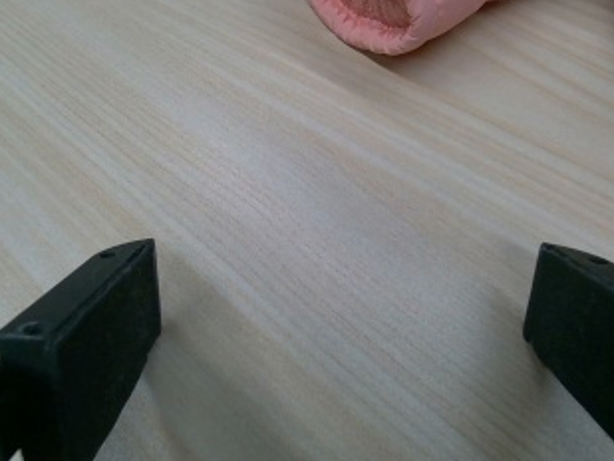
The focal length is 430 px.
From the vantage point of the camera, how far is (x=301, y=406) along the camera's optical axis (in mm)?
94

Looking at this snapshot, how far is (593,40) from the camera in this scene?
0.483ft

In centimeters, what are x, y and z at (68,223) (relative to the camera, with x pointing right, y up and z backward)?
(-6.4, 0.2, -11.4)

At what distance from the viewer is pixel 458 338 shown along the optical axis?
0.100 m

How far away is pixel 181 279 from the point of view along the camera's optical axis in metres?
0.107

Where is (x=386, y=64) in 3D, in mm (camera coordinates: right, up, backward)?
(26, 54, -141)

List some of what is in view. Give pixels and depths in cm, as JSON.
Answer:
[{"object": "pink cuff", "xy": [390, 10], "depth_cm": 12.9}]

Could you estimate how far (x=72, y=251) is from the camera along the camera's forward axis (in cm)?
11.0

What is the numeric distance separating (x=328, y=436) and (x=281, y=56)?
114 millimetres

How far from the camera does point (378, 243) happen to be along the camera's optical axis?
0.111 m

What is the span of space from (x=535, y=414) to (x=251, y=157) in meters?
0.094

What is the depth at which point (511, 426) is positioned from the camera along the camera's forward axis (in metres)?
0.092

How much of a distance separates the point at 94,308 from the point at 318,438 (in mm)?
56

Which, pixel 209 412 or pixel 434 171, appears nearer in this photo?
pixel 209 412

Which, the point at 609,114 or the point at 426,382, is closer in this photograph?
the point at 426,382

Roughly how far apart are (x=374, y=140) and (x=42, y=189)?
0.095m

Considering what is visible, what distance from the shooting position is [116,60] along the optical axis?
0.466 ft

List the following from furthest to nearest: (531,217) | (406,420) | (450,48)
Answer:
(450,48) > (531,217) > (406,420)
